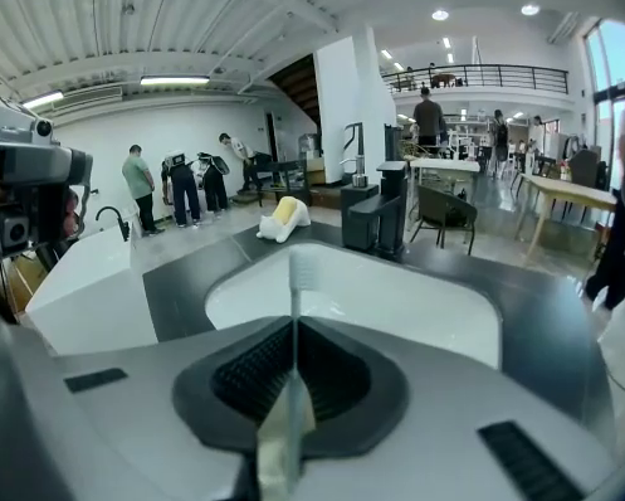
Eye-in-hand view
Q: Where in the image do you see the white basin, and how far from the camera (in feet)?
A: <395, 296>, 0.9 ft
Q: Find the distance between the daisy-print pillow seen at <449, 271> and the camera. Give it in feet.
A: No daisy-print pillow in this image.
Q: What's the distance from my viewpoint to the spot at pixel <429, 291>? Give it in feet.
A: 0.9 ft.
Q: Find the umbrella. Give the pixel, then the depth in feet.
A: No umbrella in view.
